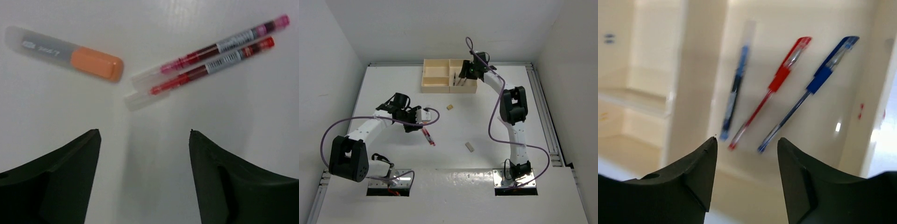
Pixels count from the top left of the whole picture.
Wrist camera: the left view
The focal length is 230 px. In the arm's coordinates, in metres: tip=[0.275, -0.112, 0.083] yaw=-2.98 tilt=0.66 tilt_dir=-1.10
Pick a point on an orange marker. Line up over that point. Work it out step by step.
Orange marker: pixel (67, 54)
Where the gripper would land: (164, 108)
Error right in the image ≈ -0.096 m
Error up in the image ≈ 0.053 m
Image right, in the arm's axes = (cos(yaw), sin(yaw)) = (cos(-2.98), sin(-2.98)) = (-0.987, -0.161)
Image up, in the arm's axes = (-sin(yaw), cos(yaw)) = (0.161, -0.987)
Move = error right * image right + error up * image up = -0.096 * (-0.987, -0.161) + 0.053 * (0.161, -0.987) = (0.103, -0.037) m
Goal = tip + move = (0.275, -0.112) + (0.103, -0.037) = (0.378, -0.149) m
Distance to move = sqrt(0.103^2 + (-0.037)^2) = 0.109 m
Already lined up (within 0.02 m)? 0.109 >= 0.02, so no
